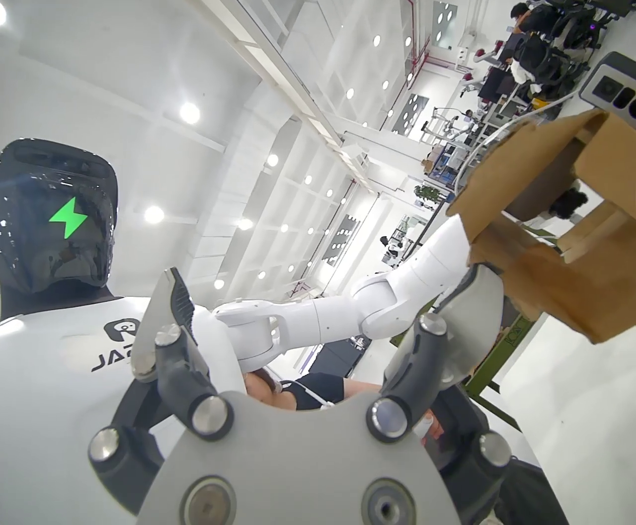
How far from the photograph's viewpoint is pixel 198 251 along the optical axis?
413.6 cm

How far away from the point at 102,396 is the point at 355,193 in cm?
703.1

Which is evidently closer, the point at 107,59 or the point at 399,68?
the point at 107,59

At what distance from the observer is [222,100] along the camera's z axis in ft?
11.744

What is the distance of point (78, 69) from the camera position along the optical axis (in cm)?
233.4

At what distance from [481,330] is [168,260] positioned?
15.391 feet

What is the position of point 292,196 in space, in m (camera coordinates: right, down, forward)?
(-0.338, -1.319, 5.360)

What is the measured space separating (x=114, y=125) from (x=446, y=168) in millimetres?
5044

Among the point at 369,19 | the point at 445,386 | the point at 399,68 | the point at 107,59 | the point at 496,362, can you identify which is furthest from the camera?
the point at 399,68

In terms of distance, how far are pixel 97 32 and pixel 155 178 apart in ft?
5.684

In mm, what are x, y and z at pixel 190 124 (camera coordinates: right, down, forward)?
(-1729, -1931, 3425)

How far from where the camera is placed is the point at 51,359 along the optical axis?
0.173 metres

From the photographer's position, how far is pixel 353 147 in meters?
4.873

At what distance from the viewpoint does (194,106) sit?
10.954 feet

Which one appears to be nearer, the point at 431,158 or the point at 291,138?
the point at 431,158

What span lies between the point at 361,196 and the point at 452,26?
4130 millimetres

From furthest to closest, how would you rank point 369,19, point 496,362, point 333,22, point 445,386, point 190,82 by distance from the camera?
point 369,19
point 333,22
point 190,82
point 496,362
point 445,386

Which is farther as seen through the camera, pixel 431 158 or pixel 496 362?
pixel 431 158

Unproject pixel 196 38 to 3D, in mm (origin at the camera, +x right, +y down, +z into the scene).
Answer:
(-1455, -2874, 2944)

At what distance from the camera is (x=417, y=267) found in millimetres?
392

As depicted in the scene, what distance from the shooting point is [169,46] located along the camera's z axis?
2806 mm

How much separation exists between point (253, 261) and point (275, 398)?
16.306 feet

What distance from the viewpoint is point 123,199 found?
324.0cm
